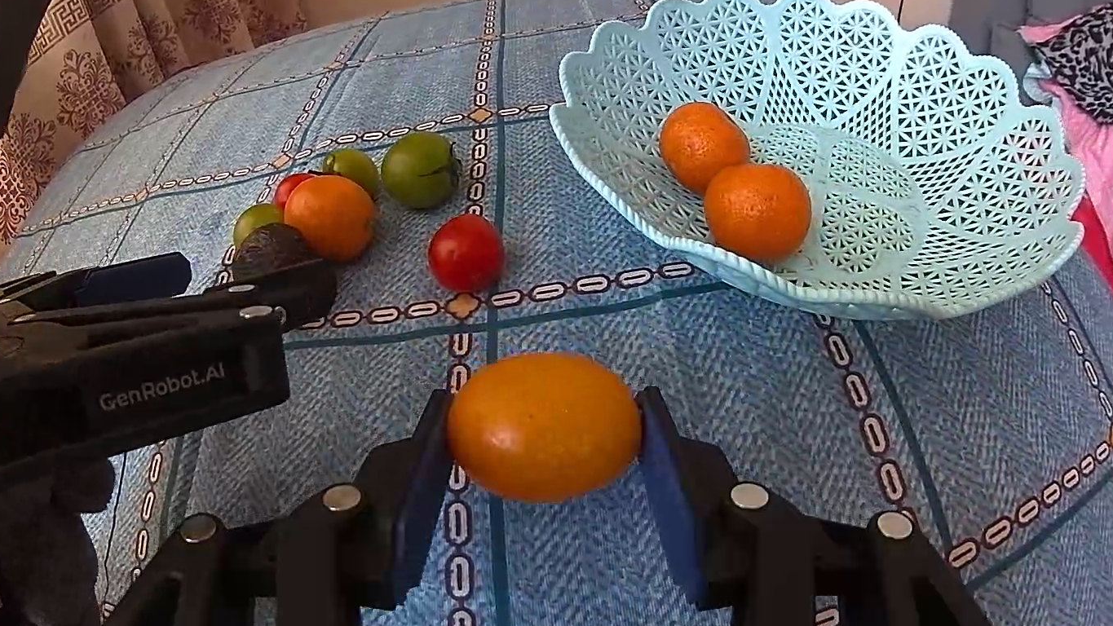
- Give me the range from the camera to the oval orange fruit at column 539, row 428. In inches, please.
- ~3.9 inches
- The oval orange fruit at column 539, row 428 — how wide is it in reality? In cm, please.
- ~4.3 centimetres
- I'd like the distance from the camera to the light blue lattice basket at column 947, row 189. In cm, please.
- ~16.9 centimetres
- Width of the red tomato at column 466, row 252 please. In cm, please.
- ~2.7 centimetres
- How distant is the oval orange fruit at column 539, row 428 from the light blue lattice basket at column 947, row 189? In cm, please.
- ~20.6 centimetres
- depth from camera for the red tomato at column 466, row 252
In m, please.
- ~0.175 metres
